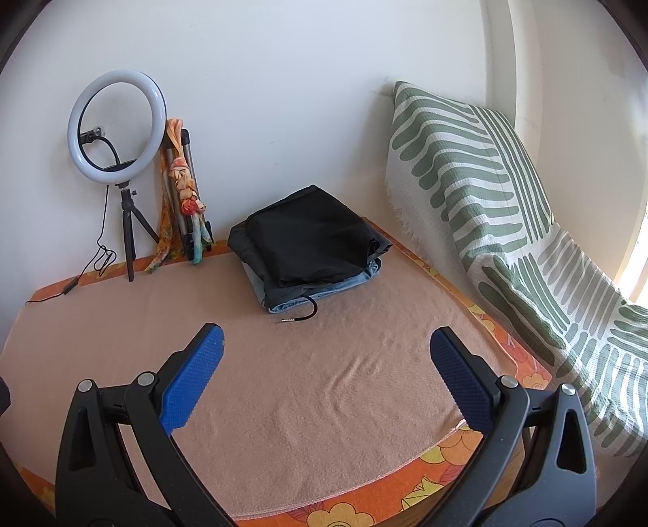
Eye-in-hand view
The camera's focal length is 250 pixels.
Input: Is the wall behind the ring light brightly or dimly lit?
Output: The wall is brightly lit.
Input: Given the spot at (184,195) and the orange floral sheet at (446,458), return the one closer to the camera.
Output: The orange floral sheet.
Input: Looking at this photo, is pixel (251,455) or the black drawcord at (315,309) farther from where the picture was taken?
Output: The black drawcord at (315,309).
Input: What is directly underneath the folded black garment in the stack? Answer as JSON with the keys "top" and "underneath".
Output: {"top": "folded black garment", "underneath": "folded blue fabric"}
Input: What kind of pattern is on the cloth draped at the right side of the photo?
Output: It has green leaf-like stripes on a white background.
